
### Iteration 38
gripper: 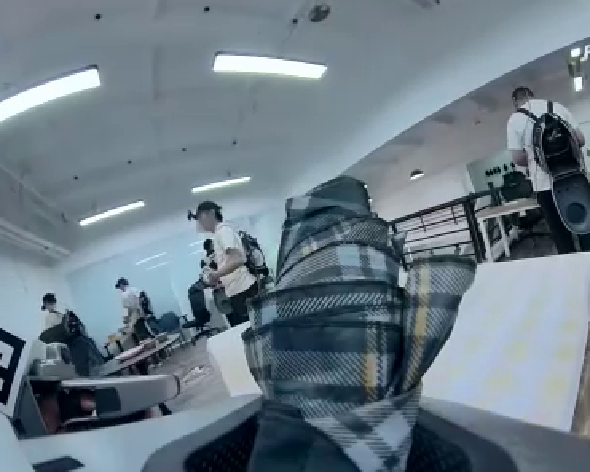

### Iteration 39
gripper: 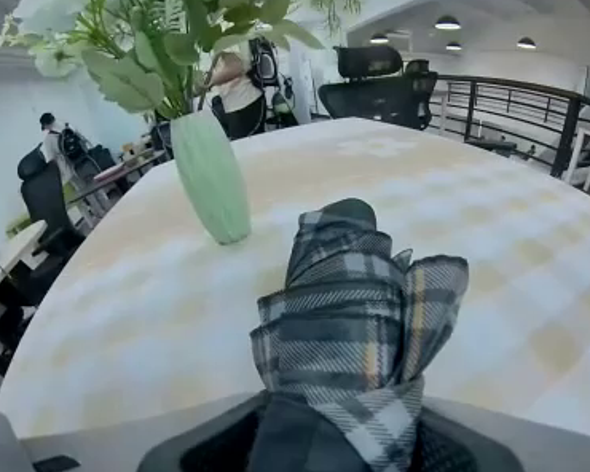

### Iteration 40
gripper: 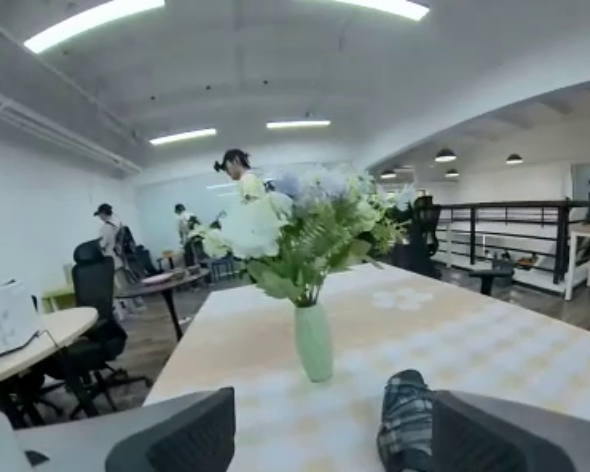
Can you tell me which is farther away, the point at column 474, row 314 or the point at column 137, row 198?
the point at column 137, row 198

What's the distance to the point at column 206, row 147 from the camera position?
19.6 feet

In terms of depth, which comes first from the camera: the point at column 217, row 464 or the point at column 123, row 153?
the point at column 217, row 464

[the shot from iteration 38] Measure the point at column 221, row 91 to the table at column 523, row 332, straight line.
15.9 feet

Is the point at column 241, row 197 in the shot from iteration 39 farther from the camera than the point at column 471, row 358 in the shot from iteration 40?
no

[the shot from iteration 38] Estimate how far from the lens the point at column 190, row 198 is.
20.3 feet

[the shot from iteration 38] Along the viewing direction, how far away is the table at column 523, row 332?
1.0 feet

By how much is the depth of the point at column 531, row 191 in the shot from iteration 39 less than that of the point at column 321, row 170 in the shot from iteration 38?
17.0 feet

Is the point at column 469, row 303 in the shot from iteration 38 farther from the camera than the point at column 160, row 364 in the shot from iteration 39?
yes

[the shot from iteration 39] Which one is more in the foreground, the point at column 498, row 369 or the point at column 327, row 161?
the point at column 498, row 369

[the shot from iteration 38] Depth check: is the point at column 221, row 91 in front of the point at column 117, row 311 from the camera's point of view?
yes

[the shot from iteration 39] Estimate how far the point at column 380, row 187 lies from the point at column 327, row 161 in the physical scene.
0.6 feet

